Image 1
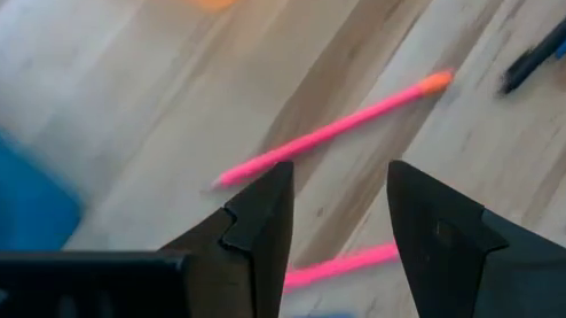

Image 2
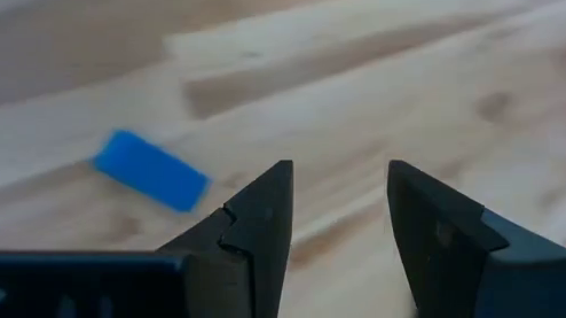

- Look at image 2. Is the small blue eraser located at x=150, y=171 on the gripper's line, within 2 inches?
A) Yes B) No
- B
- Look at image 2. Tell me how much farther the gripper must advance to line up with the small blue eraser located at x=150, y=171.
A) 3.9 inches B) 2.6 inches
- B
